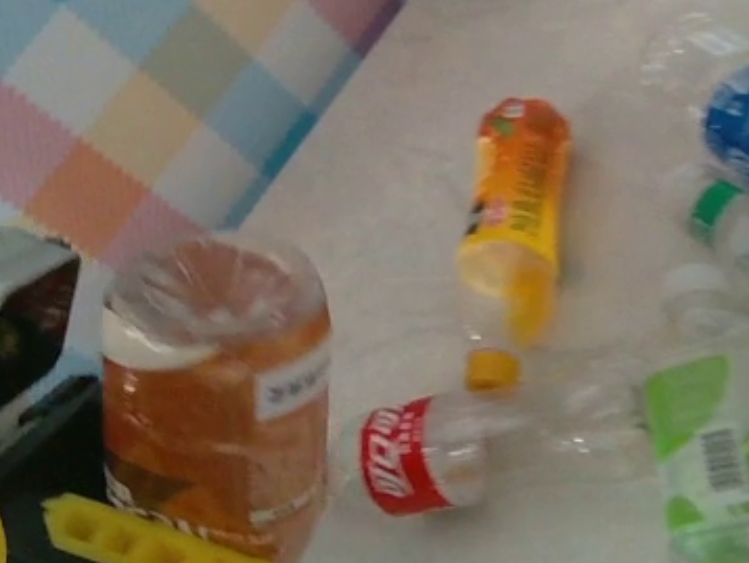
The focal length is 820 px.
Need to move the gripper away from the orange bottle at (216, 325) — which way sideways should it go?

Right.

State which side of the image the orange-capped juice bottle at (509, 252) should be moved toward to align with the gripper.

Left.

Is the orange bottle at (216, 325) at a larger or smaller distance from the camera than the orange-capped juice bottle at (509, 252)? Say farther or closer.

Closer.

